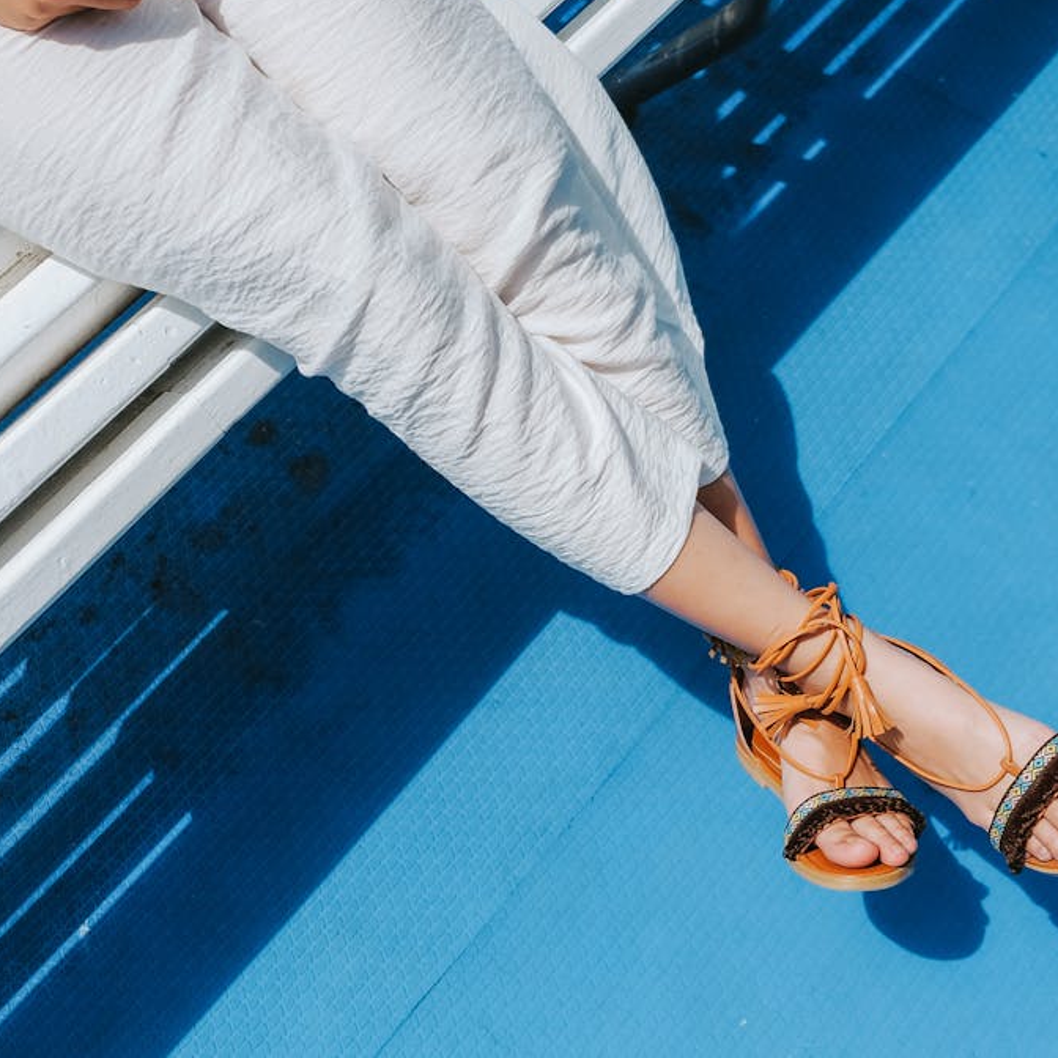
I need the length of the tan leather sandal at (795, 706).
23 centimetres

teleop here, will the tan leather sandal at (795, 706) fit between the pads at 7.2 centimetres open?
no

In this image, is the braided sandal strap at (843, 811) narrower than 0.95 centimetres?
no

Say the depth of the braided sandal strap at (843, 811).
142 centimetres

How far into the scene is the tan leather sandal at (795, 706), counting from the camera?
145 centimetres

